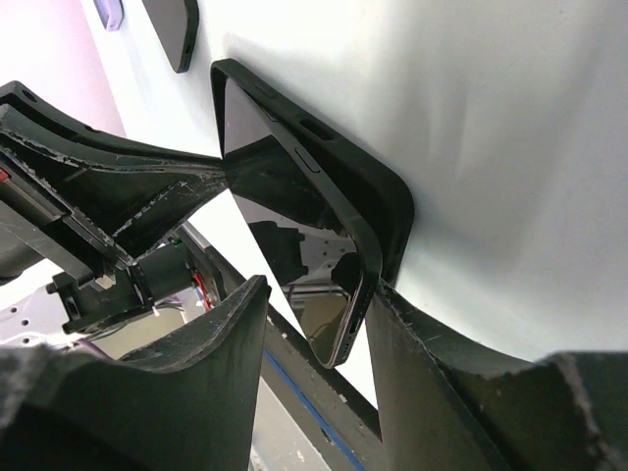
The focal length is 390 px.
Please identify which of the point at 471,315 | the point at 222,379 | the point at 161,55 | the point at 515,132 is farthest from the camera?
the point at 161,55

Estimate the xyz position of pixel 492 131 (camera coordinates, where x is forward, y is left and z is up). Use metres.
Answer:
(0.109, -0.049, 0.029)

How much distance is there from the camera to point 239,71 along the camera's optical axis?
208 millimetres

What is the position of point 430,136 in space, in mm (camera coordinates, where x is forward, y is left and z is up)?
(127, -37, 32)

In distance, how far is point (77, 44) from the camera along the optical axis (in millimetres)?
576

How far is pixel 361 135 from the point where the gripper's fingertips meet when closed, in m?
0.060

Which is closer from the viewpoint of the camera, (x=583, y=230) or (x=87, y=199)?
(x=583, y=230)

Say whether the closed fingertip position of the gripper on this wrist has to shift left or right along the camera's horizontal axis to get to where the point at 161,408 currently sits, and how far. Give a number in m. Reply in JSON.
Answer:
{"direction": "left", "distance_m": 0.021}

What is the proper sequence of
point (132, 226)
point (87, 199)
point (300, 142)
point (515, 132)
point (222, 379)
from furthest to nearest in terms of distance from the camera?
point (132, 226)
point (87, 199)
point (300, 142)
point (515, 132)
point (222, 379)

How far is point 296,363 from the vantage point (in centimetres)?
32.1

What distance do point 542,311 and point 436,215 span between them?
45mm

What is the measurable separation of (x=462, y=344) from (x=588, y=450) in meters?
0.050

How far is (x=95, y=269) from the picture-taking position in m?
0.215

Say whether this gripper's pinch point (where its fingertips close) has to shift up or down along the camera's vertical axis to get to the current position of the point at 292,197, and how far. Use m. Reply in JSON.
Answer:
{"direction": "up", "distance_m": 0.033}

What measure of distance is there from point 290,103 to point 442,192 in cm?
8.9

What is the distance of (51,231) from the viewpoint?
0.645ft

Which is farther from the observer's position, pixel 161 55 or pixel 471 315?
pixel 161 55

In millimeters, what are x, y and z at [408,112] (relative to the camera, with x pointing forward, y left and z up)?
(131, -31, 42)

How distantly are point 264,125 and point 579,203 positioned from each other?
0.424 feet

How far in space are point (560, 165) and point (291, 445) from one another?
435mm

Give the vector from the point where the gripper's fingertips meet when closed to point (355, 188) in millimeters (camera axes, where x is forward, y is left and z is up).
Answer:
(0, -16, 35)

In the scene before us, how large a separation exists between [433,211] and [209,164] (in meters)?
0.156

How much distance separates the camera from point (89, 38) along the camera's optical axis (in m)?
0.580

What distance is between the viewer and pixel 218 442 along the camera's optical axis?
0.077 metres

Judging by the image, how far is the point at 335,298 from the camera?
0.490 feet

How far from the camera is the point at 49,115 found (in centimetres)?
20.1
